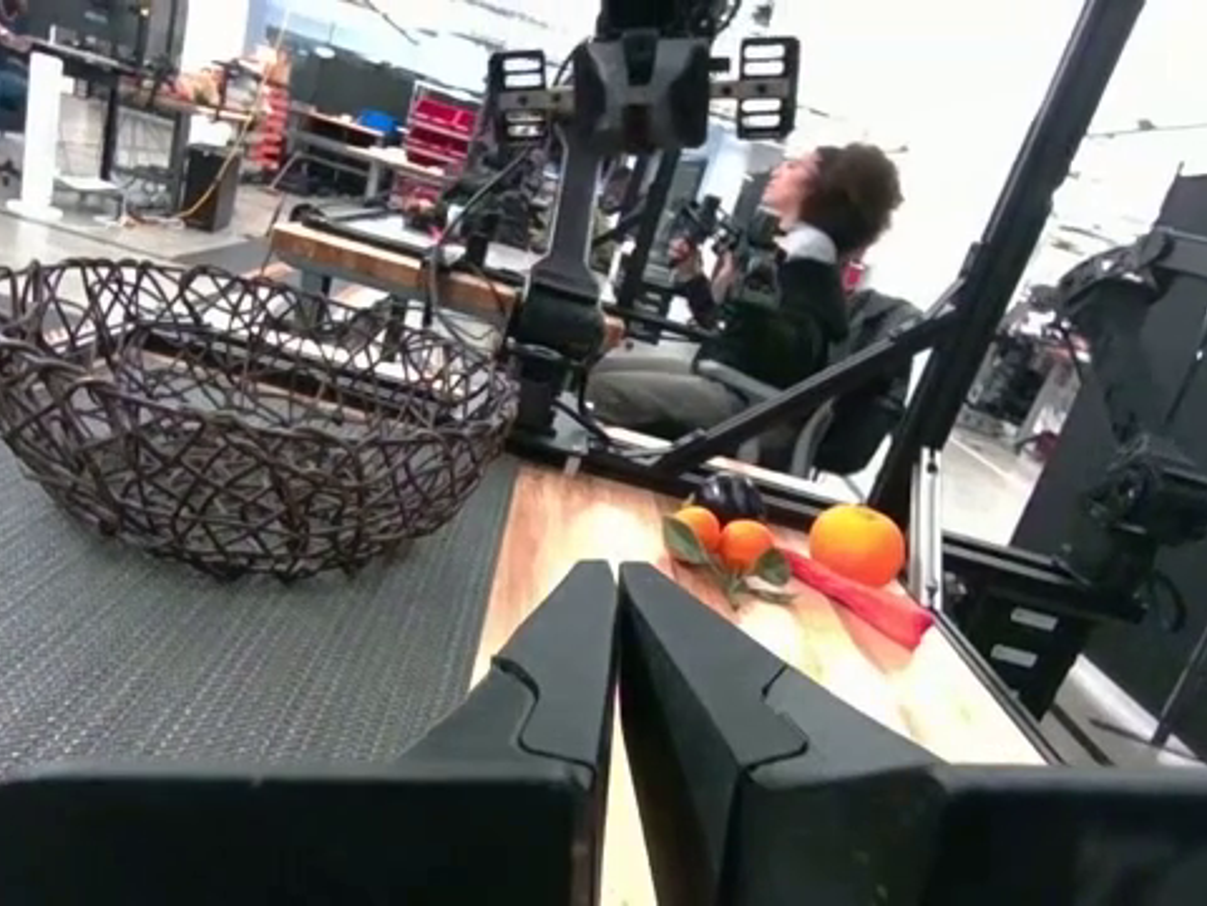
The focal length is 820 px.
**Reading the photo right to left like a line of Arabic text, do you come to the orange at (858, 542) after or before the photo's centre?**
before

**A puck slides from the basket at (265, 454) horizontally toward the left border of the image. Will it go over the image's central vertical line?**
no

